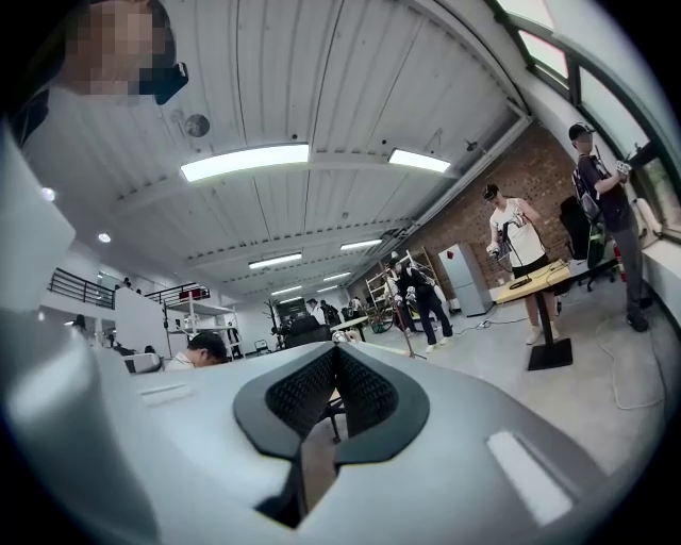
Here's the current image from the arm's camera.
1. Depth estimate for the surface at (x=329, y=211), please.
around 2.80 m
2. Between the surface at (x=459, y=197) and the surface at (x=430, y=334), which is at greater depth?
the surface at (x=459, y=197)
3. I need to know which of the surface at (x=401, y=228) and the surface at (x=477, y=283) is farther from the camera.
the surface at (x=401, y=228)
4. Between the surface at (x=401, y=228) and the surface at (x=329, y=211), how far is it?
around 2.33 m
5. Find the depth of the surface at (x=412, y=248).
around 4.52 m
